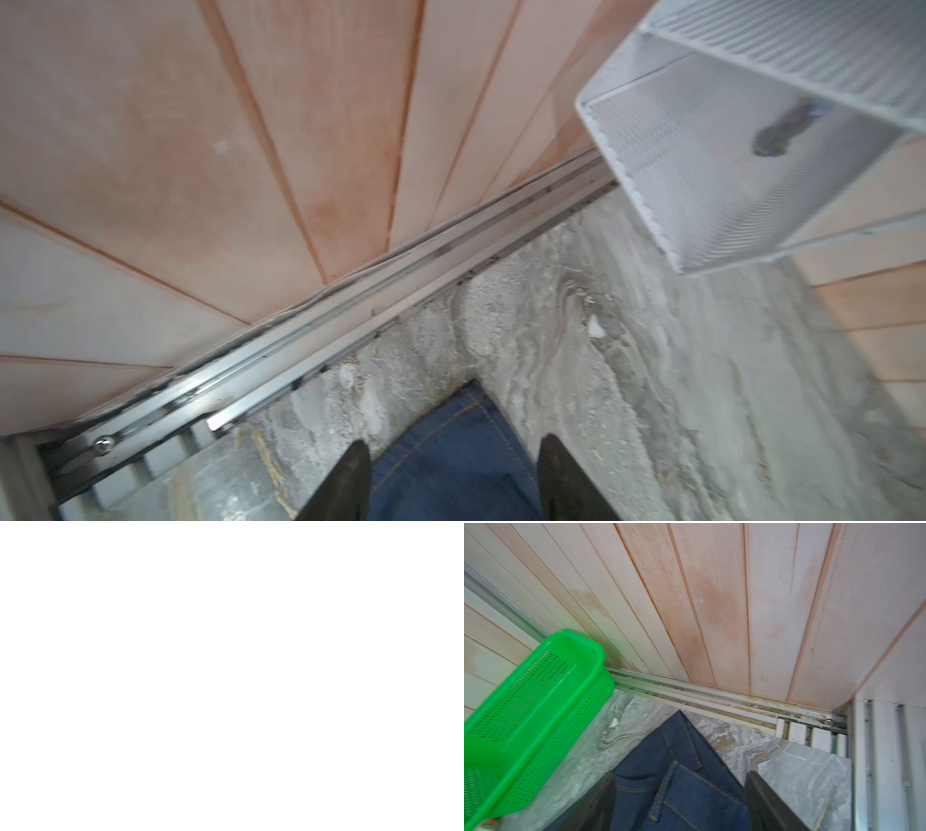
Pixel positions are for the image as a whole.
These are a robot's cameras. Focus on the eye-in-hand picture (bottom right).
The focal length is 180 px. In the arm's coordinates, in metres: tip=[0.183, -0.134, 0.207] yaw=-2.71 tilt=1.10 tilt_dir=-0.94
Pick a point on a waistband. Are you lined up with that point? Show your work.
Waistband: at (678, 800)
Spot straight below the gripper: (734, 801)
Offset right in the picture ≈ -0.081 m
Offset up in the picture ≈ 0.003 m
Picture right, in the arm's axes = (cos(yaw), sin(yaw)) = (cos(-2.71), sin(-2.71)) = (-0.908, -0.418)
Picture up, in the arm's axes = (-sin(yaw), cos(yaw)) = (0.418, -0.908)
Move = offset right × picture right + offset up × picture up = -0.081 × (-0.908, -0.418) + 0.003 × (0.418, -0.908) = (0.075, 0.031) m
Goal = tip + move = (0.183, -0.134) + (0.075, 0.031) = (0.258, -0.103) m
Length of the move = √(0.075² + 0.031²) = 0.081 m
Lined up (within 0.02 m)? 0.081 ≥ 0.02, so no
